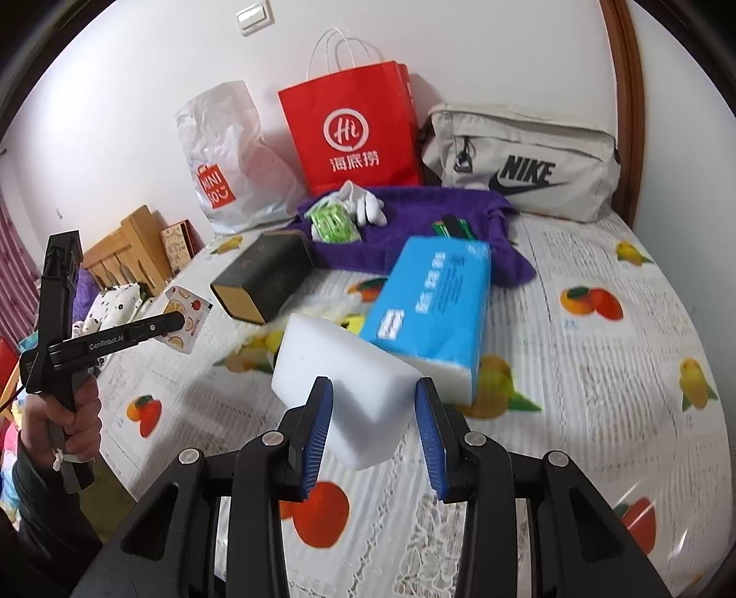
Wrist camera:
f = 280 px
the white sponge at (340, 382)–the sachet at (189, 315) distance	0.21 metres
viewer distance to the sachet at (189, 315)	0.25 metres
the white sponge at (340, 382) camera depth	0.12 metres
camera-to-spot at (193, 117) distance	0.36 metres
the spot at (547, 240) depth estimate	0.35 metres
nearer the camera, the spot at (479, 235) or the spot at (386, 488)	the spot at (386, 488)
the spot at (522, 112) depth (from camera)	0.34 metres
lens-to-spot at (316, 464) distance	0.08 metres
